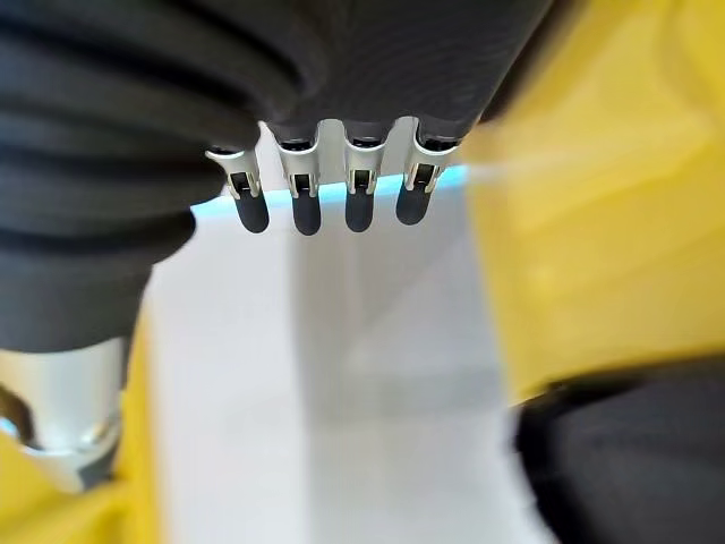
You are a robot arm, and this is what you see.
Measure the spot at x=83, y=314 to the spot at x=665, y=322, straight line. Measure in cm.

approx 23.0cm

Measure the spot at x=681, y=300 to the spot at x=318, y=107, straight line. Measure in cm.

approx 17.5cm

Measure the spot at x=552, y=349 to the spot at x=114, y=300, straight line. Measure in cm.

approx 23.7cm

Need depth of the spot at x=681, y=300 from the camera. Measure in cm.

Close to 15.5cm.

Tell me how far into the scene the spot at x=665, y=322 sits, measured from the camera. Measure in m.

Depth: 0.162m.

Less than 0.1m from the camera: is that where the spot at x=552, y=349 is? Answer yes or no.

no

